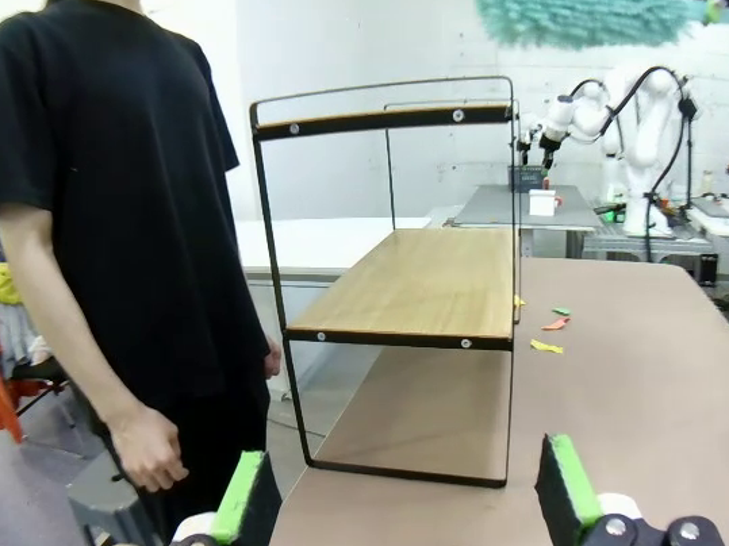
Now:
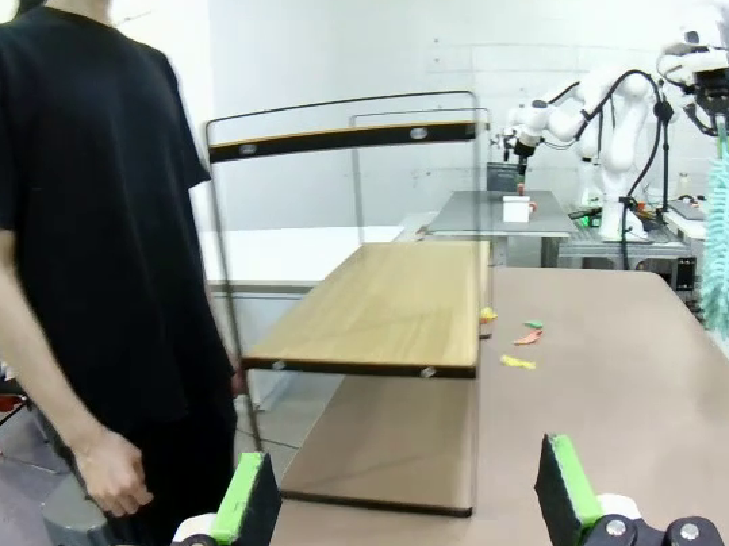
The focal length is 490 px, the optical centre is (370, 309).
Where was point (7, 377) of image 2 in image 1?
[34, 362]
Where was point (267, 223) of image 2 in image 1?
[295, 214]
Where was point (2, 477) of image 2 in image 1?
[26, 462]
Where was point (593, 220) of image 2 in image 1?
[617, 216]
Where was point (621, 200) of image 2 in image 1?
[645, 196]
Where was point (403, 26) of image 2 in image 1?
[430, 20]
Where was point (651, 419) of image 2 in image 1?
[674, 402]
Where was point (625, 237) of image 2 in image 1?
[649, 232]
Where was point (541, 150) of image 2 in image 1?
[567, 145]
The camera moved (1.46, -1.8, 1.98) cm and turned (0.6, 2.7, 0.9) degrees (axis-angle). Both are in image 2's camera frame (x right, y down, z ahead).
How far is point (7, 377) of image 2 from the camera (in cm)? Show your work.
Same point in image 1: (34, 362)
Lens distortion: too large to triangulate
Estimated depth ≈ 161.9 cm
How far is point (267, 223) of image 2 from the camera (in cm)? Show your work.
Same point in image 1: (295, 214)
Lens distortion: small
Corrected for the turn = (295, 214) rotated by (-0.6, -2.7, -0.9) degrees = (270, 220)
Parallax in x = 270 - 267 = 3 px, too small to triangulate
Estimated depth ≈ 226.7 cm
